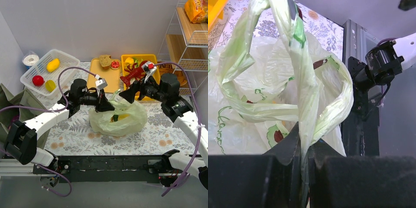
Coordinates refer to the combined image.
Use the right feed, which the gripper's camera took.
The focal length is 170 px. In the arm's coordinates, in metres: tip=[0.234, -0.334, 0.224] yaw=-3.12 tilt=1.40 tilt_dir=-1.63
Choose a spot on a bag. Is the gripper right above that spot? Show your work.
Bag: pixel (232, 121)
Spot straight below the gripper: (257, 163)
Offset right in the image ≈ -0.059 m
Offset up in the image ≈ 0.043 m
Image right, in the arm's axes = (cos(yaw), sin(yaw)) = (cos(-3.12), sin(-3.12)) = (-1.000, -0.022)
Image up, in the arm's axes = (-sin(yaw), cos(yaw)) = (0.022, -1.000)
Move = offset right * image right + offset up * image up = -0.059 * (-1.000, -0.022) + 0.043 * (0.022, -1.000) = (0.060, -0.042) m
Target = tip + move = (0.234, -0.334) + (0.060, -0.042) = (0.294, -0.376) m
Distance to move = sqrt(0.060^2 + (-0.042)^2) = 0.073 m
Lined up (within 0.02 m)? 0.073 >= 0.02, so no
